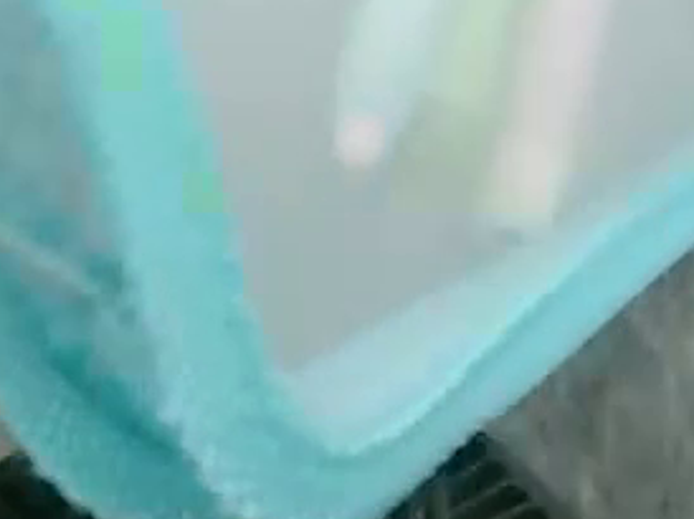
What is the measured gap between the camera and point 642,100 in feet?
0.64

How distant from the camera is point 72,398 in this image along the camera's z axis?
93mm

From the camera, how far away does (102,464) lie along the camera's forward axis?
0.313ft

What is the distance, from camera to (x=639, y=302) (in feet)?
0.77

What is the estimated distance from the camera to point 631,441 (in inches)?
8.89

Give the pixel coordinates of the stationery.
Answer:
(528,1)

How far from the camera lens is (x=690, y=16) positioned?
0.20m

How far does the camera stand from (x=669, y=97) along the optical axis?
0.20 metres
